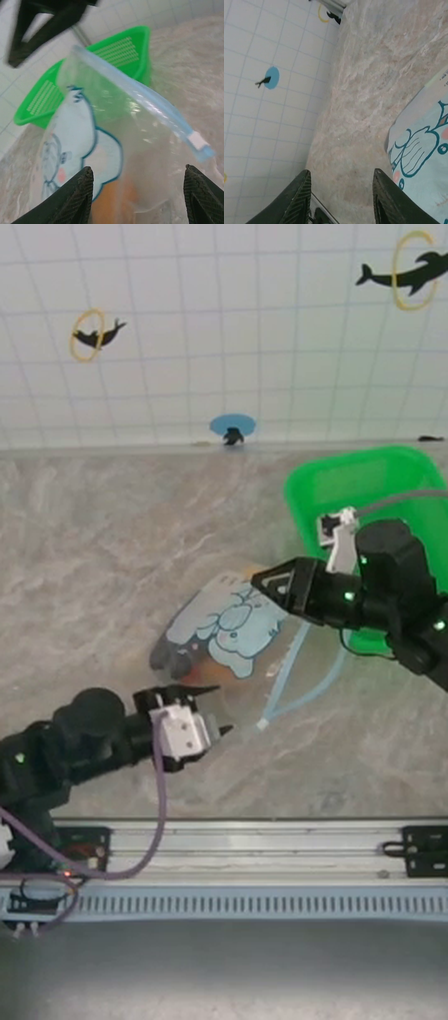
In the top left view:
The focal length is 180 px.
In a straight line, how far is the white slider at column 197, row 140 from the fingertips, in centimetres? 6.9
